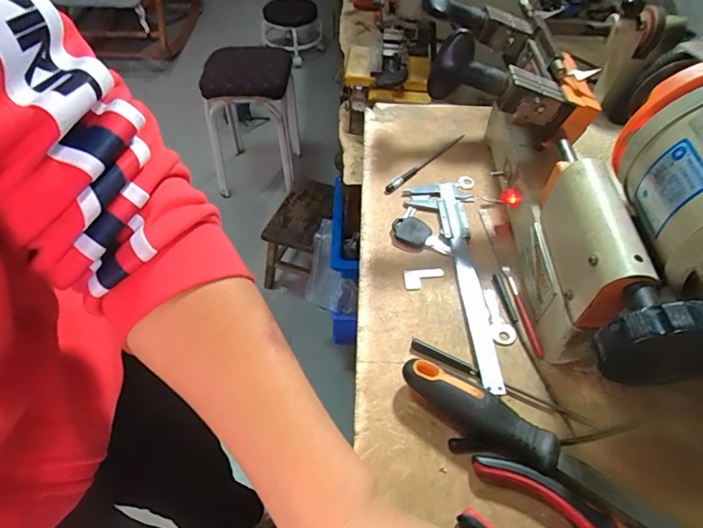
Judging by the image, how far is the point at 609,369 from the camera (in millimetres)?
236

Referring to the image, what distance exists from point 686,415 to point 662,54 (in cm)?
33.3

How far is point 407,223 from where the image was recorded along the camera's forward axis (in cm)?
40.8

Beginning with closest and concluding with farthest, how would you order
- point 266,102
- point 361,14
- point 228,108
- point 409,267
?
point 409,267 → point 361,14 → point 266,102 → point 228,108

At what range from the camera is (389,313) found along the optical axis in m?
0.35

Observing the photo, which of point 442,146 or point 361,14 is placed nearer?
point 442,146

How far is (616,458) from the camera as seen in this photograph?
29.0 cm

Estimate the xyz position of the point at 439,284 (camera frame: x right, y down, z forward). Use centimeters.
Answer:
(7.7, 1.8, 37.5)

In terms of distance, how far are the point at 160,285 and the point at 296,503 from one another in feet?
0.40

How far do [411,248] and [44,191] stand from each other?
0.29 metres

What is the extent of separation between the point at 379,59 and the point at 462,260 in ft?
1.45

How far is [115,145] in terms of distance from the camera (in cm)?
19.1

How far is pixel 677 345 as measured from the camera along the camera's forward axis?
0.683 ft

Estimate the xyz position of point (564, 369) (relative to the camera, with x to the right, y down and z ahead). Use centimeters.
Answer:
(15.9, 7.9, 32.0)

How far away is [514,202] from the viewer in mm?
408

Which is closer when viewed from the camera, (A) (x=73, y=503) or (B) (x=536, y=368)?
(A) (x=73, y=503)

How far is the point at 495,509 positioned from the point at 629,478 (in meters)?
0.10

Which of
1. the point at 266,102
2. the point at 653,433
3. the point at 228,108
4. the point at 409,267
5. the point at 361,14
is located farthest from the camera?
the point at 228,108

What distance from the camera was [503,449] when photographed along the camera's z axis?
0.28 m

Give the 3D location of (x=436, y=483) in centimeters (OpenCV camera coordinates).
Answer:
(5.5, 14.2, 27.8)

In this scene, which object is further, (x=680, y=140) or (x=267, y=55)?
(x=267, y=55)

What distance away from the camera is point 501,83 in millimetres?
334

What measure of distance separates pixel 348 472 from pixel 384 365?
119mm
